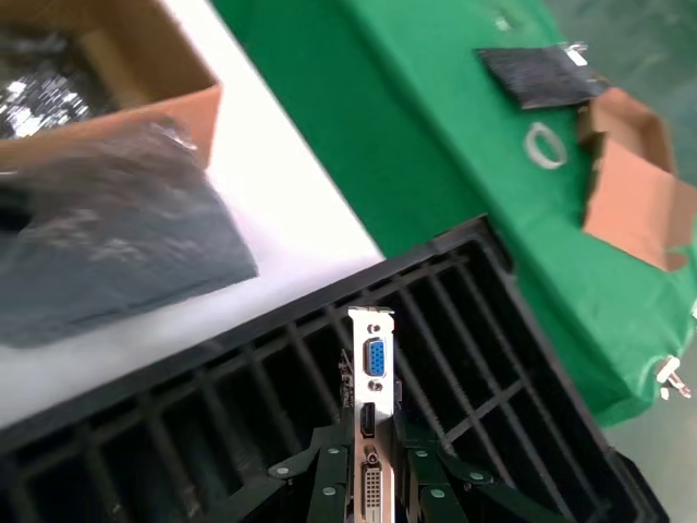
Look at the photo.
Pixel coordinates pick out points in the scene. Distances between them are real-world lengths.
Q1. Measure the straight-line distance from the point at 680,408 to the point at 159,312. Roughly is fine.
A1. 252 cm

Q2. Does the point at 671,61 or the point at 159,312 sit farther from the camera?
A2. the point at 671,61

Q3. What's the depth to the point at 624,236? Roughly is fine.
A3. 84 cm

Q4. Of the point at 371,58 and the point at 680,408, which one is farther from the camera?
A4. the point at 680,408

